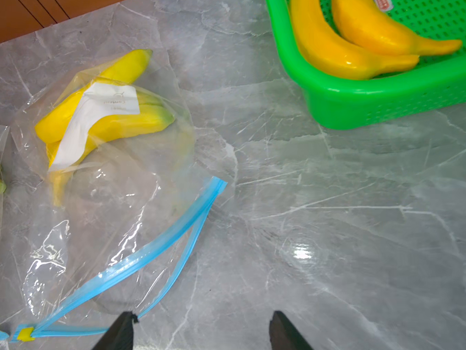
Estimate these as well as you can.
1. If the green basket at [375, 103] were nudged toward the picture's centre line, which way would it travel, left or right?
Left.
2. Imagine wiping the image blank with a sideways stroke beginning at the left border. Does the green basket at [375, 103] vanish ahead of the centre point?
No.
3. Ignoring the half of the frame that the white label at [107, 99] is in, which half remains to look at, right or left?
Right.
